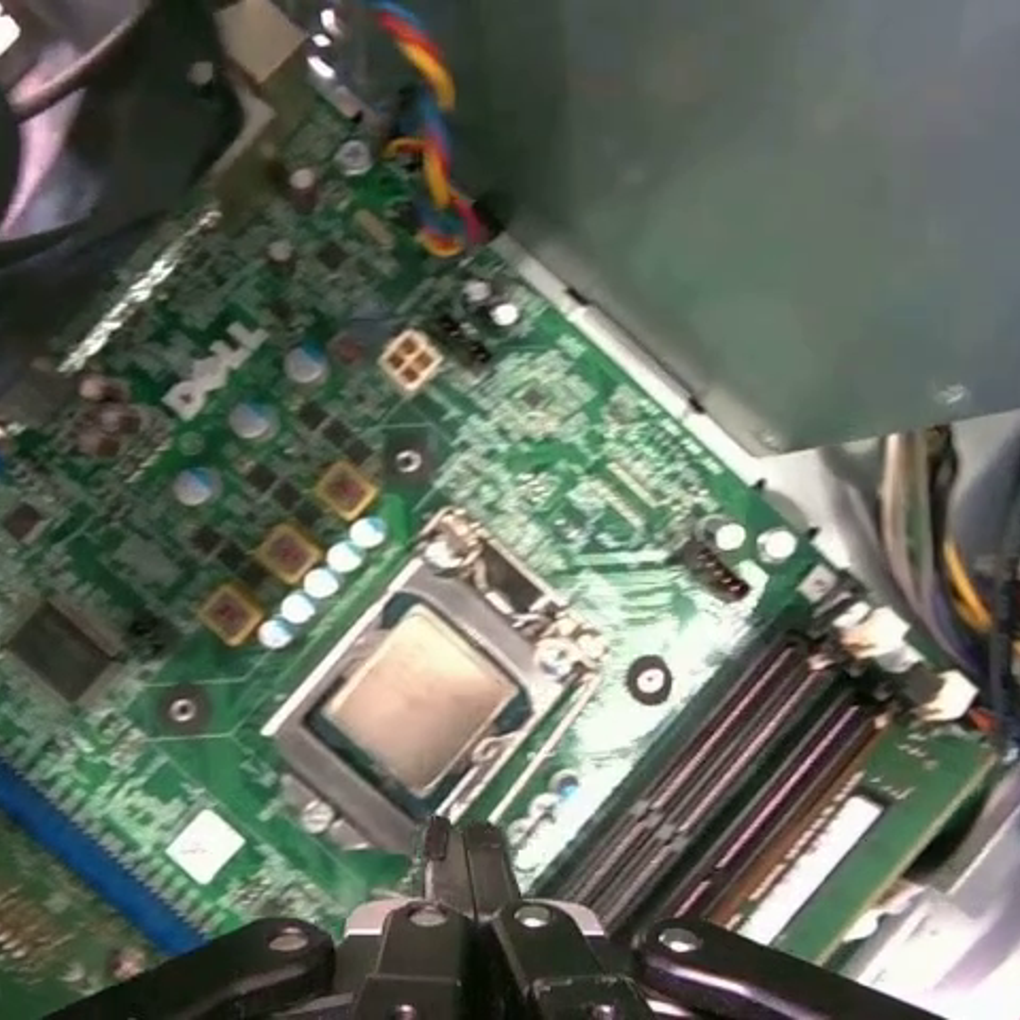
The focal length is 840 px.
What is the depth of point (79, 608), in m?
0.189
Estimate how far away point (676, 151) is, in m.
0.132
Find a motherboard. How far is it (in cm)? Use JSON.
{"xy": [338, 553], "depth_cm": 18.5}
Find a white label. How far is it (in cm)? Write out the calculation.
Pixel: (207, 844)
Edge pixels: (185, 869), (226, 821)
Size in pixels = √((226 - 185)² + (869 - 821)²) = 63 px
Real size ≈ 1.4 cm
Depth = focal length × real size / size in pixels = 840 × 1.4 / 63 = 18.7 cm
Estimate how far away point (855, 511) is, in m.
0.208
